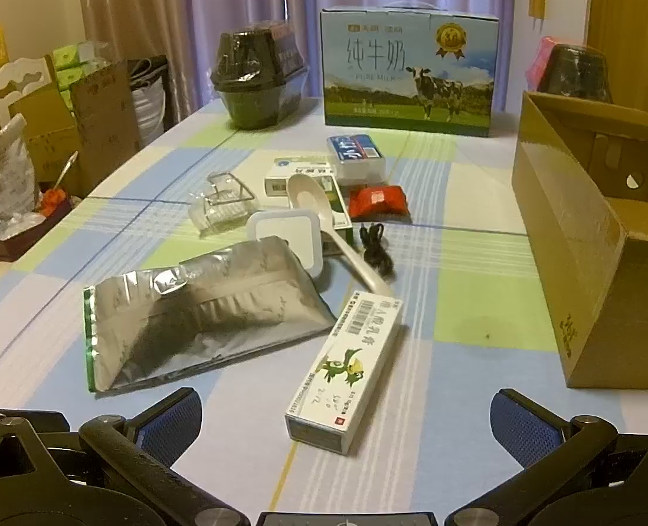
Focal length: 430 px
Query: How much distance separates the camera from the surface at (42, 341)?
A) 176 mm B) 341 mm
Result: B
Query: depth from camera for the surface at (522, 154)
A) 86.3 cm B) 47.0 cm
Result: B
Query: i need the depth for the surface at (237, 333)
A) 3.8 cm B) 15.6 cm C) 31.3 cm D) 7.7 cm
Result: C
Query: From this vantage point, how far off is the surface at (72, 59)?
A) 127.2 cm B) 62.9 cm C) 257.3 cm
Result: A
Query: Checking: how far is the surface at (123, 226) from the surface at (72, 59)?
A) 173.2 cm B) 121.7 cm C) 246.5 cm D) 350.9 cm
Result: B
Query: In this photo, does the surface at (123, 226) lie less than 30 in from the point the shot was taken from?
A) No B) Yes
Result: B
